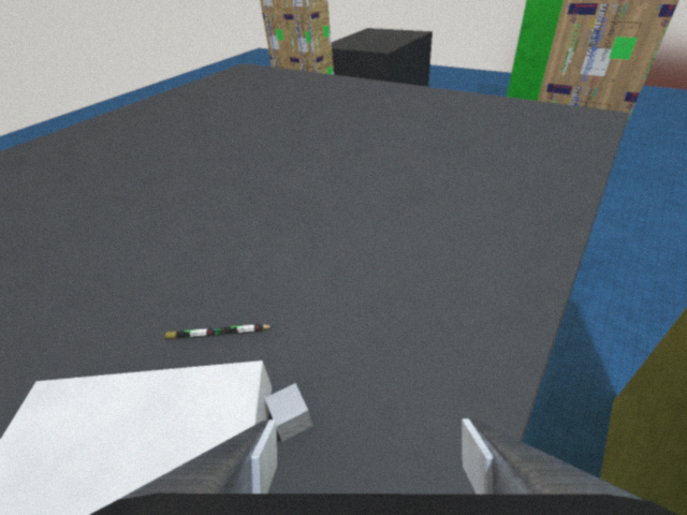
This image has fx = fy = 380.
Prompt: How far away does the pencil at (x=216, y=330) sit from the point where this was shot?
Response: 41.5 cm

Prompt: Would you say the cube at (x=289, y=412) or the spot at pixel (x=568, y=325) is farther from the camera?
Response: The spot at pixel (x=568, y=325)

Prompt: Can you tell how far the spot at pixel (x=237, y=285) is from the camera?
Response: 47.7 cm

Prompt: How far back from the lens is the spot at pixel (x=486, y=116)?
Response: 82.6 cm

